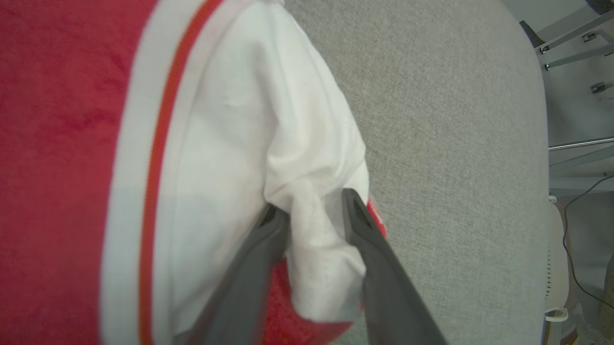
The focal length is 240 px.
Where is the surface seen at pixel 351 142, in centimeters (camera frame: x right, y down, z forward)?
(2.0, -1.3, 10.5)

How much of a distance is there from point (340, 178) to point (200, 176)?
0.057 meters

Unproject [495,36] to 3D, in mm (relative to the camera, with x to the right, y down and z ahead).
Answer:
(168, -121, 202)

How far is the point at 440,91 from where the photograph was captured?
15.1 cm

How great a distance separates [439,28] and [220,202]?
0.607 ft

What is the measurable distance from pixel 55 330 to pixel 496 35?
329mm

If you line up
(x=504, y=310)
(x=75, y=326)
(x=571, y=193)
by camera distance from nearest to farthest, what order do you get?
(x=75, y=326) < (x=504, y=310) < (x=571, y=193)

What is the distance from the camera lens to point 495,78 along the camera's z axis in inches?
7.34

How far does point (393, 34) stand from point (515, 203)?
0.153 m

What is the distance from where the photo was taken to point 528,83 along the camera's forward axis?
8.62 inches

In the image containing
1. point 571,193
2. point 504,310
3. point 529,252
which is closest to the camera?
point 504,310

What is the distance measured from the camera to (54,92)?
68mm

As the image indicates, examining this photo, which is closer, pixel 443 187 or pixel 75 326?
pixel 75 326

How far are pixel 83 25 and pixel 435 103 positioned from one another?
172 mm

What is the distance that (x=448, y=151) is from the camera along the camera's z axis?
0.477 feet

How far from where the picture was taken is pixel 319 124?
9.9cm

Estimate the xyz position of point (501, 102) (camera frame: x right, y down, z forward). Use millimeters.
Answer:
(157, -57, 185)

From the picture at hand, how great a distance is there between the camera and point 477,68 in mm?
176

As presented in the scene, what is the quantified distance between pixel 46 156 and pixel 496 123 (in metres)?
0.249

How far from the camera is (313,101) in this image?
0.327 ft

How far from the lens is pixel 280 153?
9.7 centimetres

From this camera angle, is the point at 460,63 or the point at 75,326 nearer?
the point at 75,326

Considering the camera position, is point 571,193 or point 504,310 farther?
point 571,193
